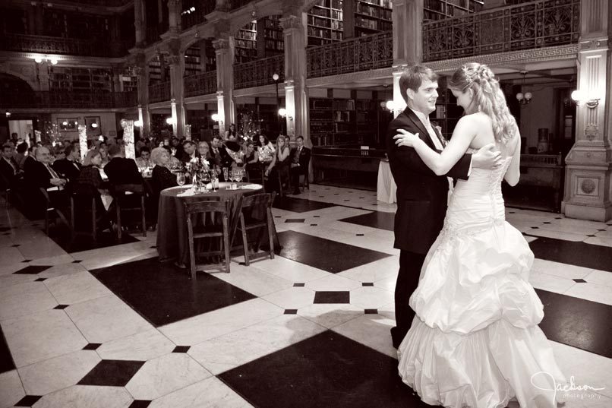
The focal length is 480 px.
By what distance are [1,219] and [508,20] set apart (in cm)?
974

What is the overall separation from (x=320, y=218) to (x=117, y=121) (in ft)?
65.2

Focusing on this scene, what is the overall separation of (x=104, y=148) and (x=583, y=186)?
904 centimetres

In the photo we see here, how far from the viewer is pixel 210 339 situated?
340 centimetres

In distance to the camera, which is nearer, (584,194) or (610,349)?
(610,349)

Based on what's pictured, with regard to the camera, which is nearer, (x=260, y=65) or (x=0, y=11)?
(x=260, y=65)

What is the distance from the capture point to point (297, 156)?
1052cm

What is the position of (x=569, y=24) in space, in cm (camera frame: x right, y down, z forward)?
(421, -287, 770)

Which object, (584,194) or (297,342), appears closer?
(297,342)

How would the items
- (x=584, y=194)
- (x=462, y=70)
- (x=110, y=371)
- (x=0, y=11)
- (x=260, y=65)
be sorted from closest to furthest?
(x=462, y=70) < (x=110, y=371) < (x=584, y=194) < (x=260, y=65) < (x=0, y=11)

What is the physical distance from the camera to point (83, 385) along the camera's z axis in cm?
283

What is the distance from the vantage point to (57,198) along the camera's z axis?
23.7ft

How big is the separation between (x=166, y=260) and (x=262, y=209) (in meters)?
1.26

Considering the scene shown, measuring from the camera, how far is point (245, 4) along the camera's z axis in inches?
570

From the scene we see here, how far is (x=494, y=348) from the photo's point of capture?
7.67 feet

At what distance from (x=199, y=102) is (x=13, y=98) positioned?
906 cm

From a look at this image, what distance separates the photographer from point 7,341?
11.5 feet

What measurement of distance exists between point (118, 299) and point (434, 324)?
3.03 meters

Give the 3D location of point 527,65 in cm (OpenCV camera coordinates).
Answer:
(434, -271, 944)

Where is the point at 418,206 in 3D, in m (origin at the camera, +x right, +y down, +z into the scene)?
(0.62, 0.01, 2.65)

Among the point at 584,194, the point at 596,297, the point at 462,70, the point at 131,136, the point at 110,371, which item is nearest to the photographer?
the point at 462,70

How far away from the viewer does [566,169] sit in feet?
25.2

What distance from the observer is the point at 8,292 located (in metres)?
4.65
